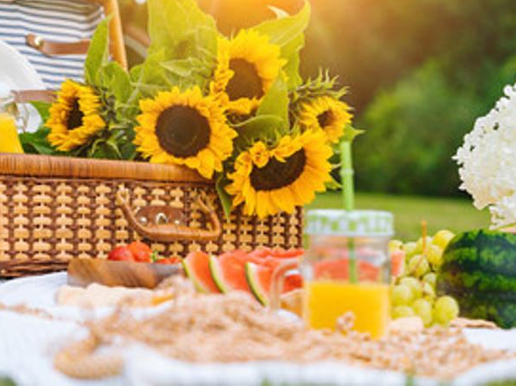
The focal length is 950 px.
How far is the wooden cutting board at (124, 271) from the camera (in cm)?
236.3
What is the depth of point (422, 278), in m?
2.31
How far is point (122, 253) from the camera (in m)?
2.56
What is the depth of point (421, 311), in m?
2.18
